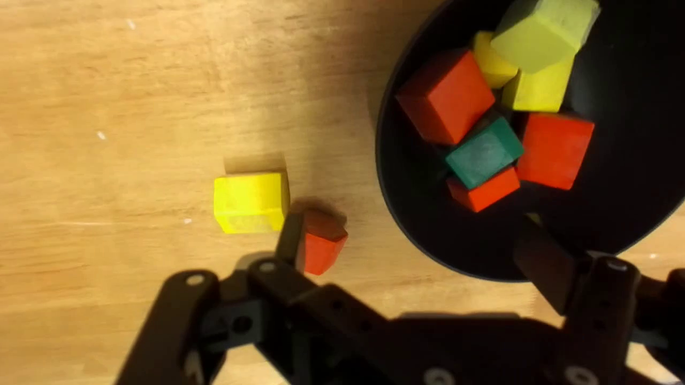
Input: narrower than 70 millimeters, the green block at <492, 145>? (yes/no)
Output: yes
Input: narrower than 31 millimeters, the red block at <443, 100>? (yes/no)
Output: no
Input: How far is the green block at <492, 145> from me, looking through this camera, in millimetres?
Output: approx. 212 millimeters
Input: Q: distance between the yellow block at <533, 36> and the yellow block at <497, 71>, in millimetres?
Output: approx. 32 millimeters
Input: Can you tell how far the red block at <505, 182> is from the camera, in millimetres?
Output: approx. 233 millimeters
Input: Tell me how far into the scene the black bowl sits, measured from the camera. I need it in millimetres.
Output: approx. 220 millimeters
